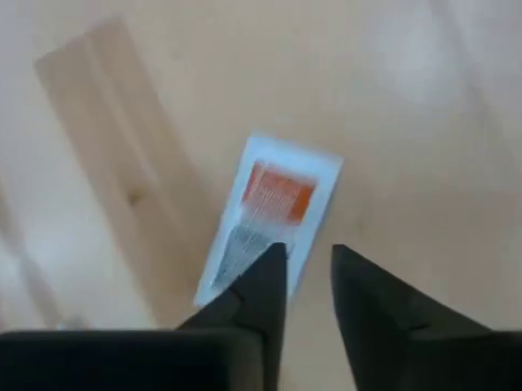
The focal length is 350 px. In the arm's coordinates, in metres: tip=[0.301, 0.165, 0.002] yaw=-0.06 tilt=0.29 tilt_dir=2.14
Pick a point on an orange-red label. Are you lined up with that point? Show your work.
Orange-red label: pixel (276, 199)
Going straight down, the gripper lands at: (312, 250)
Error right in the picture: about -0.012 m
Error up in the picture: about 0.016 m
Picture right, in the arm's axes = (cos(yaw), sin(yaw)) = (cos(-0.06), sin(-0.06)) = (0.998, -0.060)
Picture up, in the arm's axes = (-sin(yaw), cos(yaw)) = (0.060, 0.998)
Move = error right * picture right + error up * picture up = -0.012 * (0.998, -0.060) + 0.016 * (0.060, 0.998) = (-0.011, 0.017) m
Target = tip + move = (0.301, 0.165) + (-0.011, 0.017) = (0.290, 0.182) m
Length of the move = sqrt((-0.011)^2 + 0.017^2) = 0.02025 m
Lined up (within 0.02 m)? 0.02025 >= 0.02, so no
